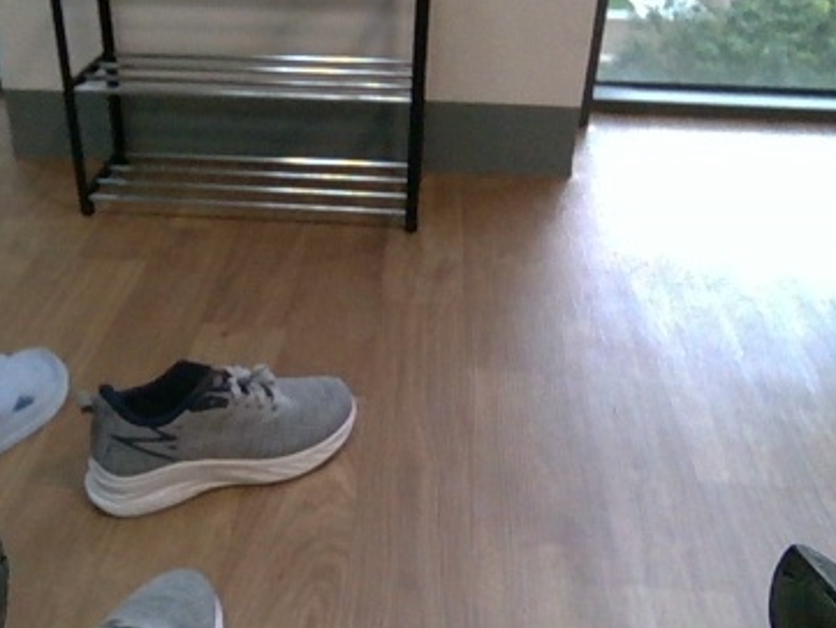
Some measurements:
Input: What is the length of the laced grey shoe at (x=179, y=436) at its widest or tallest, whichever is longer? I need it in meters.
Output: 0.261
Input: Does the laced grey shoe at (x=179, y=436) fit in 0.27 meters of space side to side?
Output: Yes.
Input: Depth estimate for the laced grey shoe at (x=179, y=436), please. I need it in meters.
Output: 0.834
